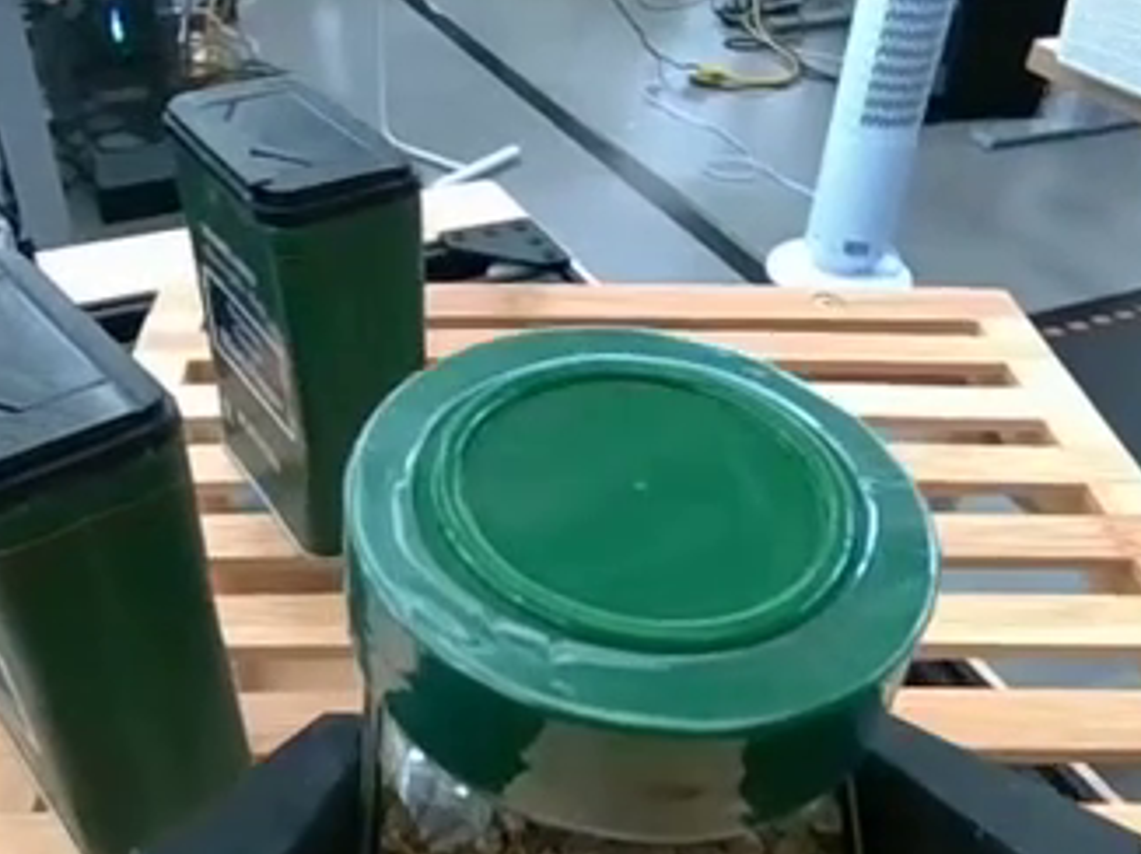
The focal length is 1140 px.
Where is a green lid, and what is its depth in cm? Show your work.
Pixel: (645, 547)
Endpoints: (355, 582), (932, 582)
Size in the image = 932 - 355 = 577 px
Real size ≈ 4.1 cm
Distance = focal length * real size / size in the image = 1140 * 4.1 / 577 = 8.1 cm
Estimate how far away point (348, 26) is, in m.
3.58
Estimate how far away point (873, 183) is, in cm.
219.0
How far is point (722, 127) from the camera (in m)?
3.04
